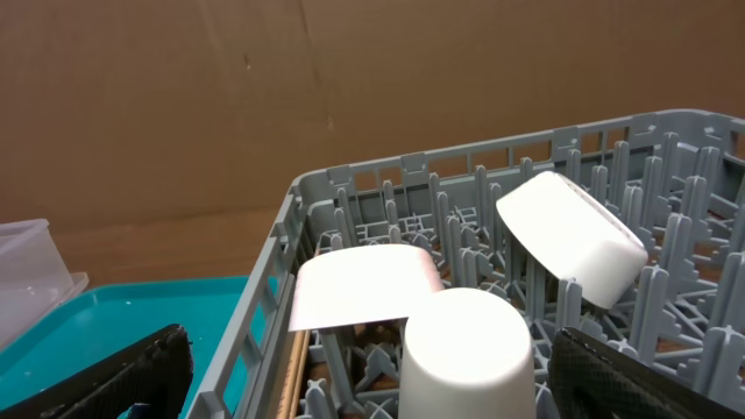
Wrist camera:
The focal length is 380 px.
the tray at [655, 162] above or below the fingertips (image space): above
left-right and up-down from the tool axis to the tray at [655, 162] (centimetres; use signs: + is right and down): [30.7, 5.2]
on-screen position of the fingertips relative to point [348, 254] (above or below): below
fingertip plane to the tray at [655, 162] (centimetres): 31.9
